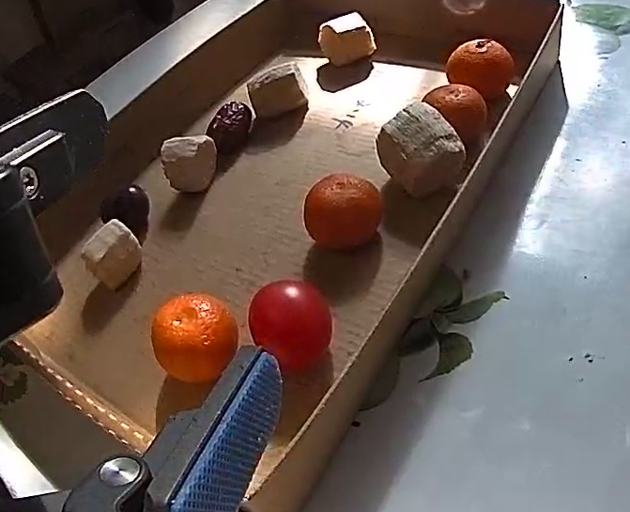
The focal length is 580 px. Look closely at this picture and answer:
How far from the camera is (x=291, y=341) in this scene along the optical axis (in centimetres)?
19.5

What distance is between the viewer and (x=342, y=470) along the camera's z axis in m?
0.183

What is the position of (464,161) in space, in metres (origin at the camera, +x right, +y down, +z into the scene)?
(0.069, -0.044, 0.260)

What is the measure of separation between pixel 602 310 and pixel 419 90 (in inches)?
6.65

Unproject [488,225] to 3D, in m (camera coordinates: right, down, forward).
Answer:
(0.072, -0.012, 0.233)

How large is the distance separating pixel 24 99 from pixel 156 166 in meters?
1.490

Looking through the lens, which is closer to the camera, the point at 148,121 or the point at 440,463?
the point at 440,463

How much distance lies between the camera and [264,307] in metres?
0.200

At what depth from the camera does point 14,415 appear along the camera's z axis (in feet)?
0.747

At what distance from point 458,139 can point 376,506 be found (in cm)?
15.3

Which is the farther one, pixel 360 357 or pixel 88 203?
pixel 88 203

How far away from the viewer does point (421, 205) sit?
0.814 ft

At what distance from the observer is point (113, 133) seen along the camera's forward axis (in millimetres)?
311

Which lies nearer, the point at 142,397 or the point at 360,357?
the point at 360,357

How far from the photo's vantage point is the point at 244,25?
1.205 ft

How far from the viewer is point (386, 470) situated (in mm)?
178

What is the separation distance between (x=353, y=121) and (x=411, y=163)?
7.9 centimetres

